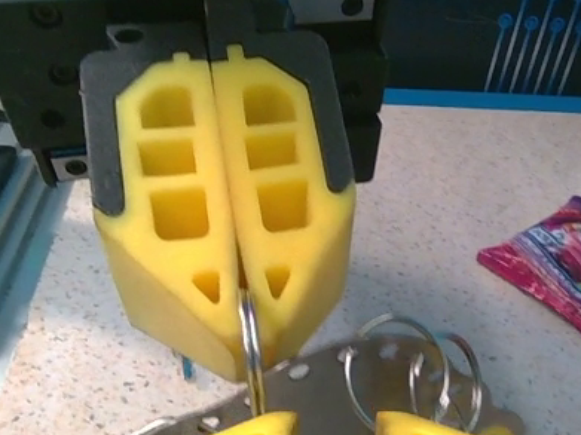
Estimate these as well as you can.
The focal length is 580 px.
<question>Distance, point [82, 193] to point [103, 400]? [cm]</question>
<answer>21 centimeters</answer>
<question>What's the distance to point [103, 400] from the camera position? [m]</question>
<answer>0.33 meters</answer>
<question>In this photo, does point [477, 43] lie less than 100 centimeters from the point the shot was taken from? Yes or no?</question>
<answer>yes</answer>
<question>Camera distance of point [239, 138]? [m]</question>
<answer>0.12 meters</answer>
